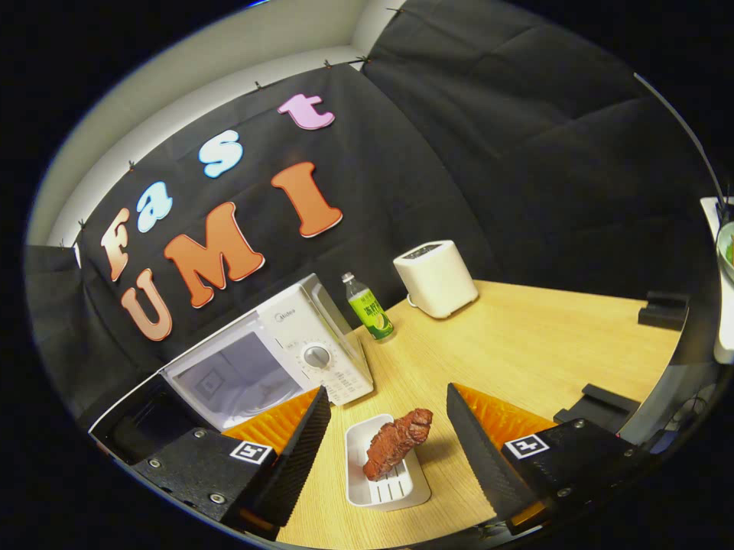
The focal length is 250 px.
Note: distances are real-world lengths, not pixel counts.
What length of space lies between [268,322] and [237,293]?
0.549 m

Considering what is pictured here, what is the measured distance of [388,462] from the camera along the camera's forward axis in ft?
0.495

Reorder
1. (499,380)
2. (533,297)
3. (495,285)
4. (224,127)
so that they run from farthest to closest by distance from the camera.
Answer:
(224,127), (495,285), (533,297), (499,380)

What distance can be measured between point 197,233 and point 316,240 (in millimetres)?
473

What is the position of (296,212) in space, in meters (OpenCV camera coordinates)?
(-0.246, -0.244, 0.796)

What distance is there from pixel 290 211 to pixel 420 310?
56.6 cm

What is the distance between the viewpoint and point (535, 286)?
0.778 meters

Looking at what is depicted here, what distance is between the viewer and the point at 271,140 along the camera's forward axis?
2.508 feet

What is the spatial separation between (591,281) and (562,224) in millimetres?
237

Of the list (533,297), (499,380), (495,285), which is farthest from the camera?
(495,285)

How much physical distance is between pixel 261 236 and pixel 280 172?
27.5 centimetres

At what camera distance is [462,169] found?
0.809 meters

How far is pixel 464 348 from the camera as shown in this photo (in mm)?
374

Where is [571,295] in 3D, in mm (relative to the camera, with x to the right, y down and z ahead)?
(348, 37, 309)

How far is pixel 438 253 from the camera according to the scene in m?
0.476

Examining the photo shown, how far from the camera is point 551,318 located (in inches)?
11.79

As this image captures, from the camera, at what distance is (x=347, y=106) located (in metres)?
0.794

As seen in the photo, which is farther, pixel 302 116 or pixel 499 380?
pixel 302 116

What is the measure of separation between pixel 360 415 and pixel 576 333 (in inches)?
13.94

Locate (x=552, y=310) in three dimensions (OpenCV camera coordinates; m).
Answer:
(0.303, 0.065, 0.314)

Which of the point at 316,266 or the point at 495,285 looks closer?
the point at 495,285

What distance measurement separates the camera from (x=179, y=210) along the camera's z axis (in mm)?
726

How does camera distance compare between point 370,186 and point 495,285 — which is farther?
point 370,186
